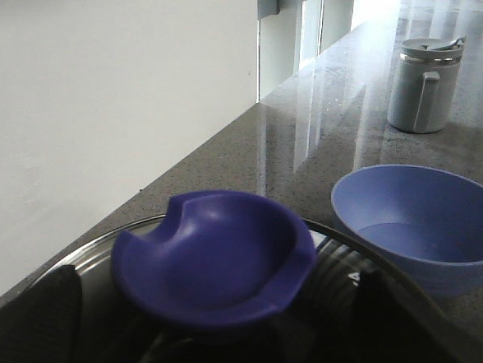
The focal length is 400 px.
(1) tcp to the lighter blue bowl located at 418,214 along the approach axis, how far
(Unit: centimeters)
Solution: ~28 centimeters
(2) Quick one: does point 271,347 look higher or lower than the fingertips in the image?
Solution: lower
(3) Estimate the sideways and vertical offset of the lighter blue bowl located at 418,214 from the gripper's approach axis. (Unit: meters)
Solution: 0.21 meters right; 0.11 meters down
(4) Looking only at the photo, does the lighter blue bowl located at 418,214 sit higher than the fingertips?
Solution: yes
